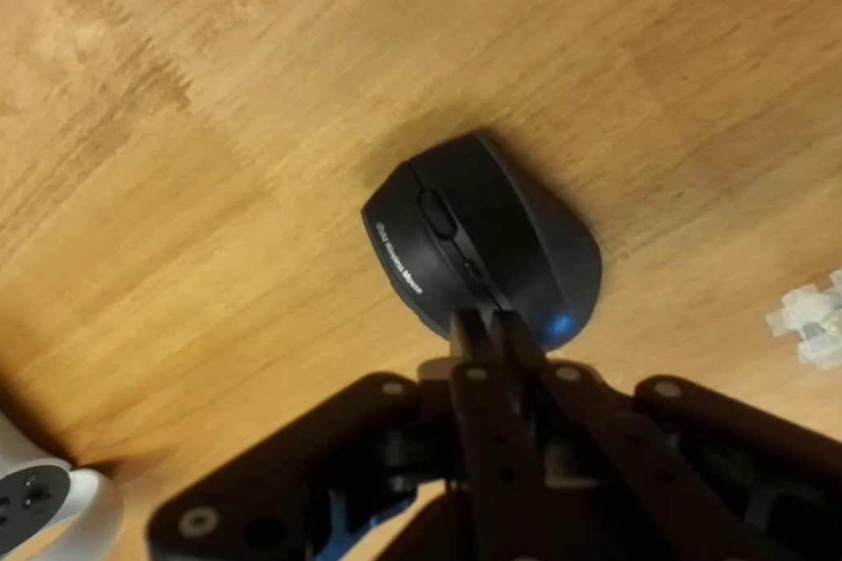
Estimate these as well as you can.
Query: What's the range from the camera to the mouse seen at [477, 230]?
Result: 197 millimetres
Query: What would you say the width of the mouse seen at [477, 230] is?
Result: 89 millimetres
